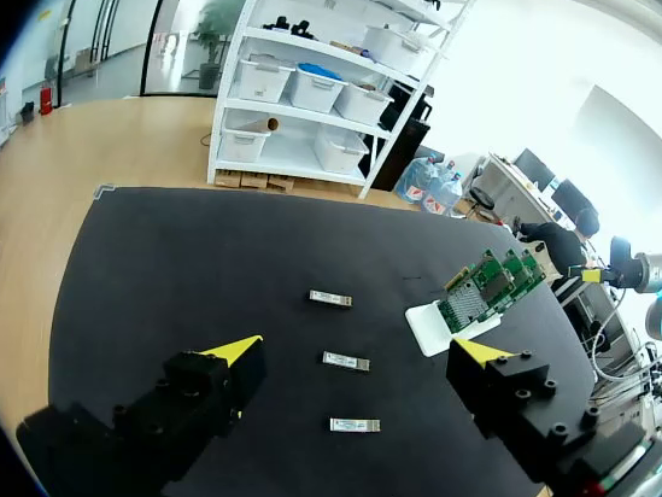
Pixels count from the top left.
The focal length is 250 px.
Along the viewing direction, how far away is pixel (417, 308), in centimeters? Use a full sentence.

Pixel (417, 308) has a depth from the camera of 36.8 cm.

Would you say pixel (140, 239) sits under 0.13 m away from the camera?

no

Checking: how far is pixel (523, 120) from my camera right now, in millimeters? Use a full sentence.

Looking through the camera, pixel (523, 120) is about 2074 mm away.

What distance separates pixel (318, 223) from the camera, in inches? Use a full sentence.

Looking through the camera, pixel (318, 223) is about 16.8 in away.

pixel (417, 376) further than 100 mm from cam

yes

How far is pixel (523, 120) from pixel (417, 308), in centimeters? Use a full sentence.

The 3D distance between pixel (523, 120) and pixel (417, 308) comes to 317.6 cm.

